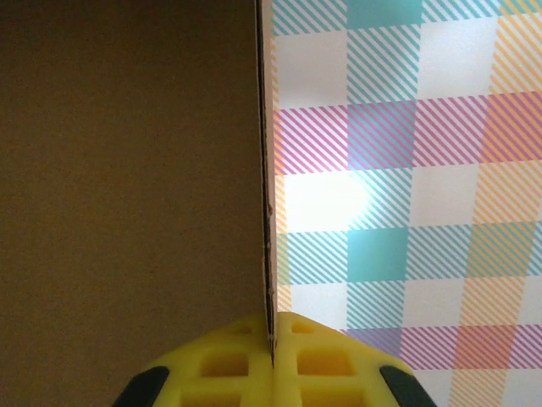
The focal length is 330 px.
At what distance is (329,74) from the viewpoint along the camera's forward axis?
41.7 centimetres

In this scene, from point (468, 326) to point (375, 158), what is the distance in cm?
32.2

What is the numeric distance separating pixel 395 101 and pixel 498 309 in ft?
1.207

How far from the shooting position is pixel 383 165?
0.451 metres

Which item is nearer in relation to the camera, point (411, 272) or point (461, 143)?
point (461, 143)

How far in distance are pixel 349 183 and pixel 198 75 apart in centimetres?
37.3

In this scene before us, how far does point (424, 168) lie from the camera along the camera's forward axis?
1.474 feet

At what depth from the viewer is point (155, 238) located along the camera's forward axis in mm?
122

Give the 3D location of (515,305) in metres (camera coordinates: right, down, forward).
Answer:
(0.385, 0.156, 0.511)

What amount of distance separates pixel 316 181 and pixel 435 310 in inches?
11.27

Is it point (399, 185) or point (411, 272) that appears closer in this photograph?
point (399, 185)

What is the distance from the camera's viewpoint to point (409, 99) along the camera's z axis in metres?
0.422

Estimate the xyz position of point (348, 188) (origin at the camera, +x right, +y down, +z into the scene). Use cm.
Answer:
(11.3, -2.2, 46.3)

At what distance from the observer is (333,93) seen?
1.392 feet

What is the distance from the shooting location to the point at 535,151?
434 mm

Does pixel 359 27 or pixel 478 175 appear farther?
pixel 478 175

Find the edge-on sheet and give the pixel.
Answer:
[267, 170]

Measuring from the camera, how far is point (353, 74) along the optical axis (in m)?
0.416
